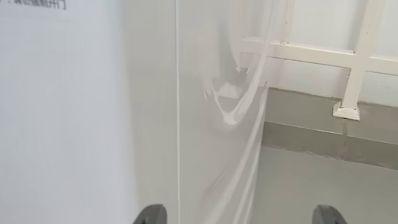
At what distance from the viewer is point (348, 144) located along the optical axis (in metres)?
0.939

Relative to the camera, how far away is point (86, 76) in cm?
15.1

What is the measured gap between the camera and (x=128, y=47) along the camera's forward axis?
0.148 metres

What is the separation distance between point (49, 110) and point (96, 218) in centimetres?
5.7

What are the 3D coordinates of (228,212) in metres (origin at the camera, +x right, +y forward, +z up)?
(0.035, 0.418, -0.118)

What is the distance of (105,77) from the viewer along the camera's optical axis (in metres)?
0.149

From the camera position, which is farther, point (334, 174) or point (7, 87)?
point (334, 174)

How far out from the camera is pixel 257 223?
2.304ft

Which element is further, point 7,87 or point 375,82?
point 375,82

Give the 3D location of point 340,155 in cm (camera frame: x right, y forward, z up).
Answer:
(37.5, 95.1, -11.3)

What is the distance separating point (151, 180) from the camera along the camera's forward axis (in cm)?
18.3

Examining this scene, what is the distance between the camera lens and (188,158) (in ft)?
0.772

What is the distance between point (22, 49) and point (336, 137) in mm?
900

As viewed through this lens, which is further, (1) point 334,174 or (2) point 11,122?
(1) point 334,174

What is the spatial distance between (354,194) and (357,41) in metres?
0.398

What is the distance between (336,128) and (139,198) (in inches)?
34.88

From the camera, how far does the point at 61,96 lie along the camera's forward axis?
0.158 m

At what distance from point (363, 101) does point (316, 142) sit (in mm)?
283

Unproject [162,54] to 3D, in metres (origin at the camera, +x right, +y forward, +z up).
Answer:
(-0.016, 0.176, 0.025)

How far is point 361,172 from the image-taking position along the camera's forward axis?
898 millimetres

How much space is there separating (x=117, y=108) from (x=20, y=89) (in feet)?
0.143
